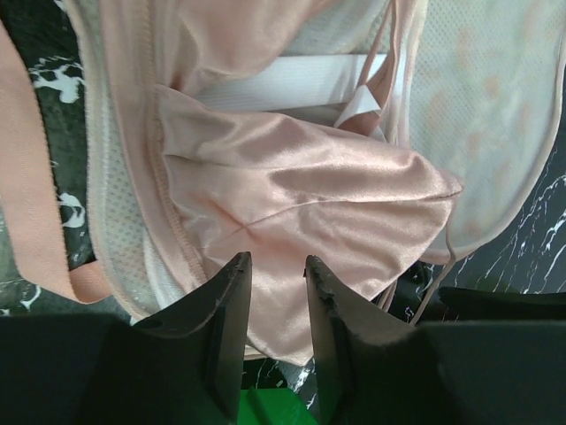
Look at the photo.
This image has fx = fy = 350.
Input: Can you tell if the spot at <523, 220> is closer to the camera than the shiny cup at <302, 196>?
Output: No
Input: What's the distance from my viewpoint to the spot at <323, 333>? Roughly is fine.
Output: 0.11m
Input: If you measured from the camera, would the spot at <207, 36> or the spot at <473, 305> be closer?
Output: The spot at <207, 36>
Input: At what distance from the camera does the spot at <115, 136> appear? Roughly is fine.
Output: 0.14m
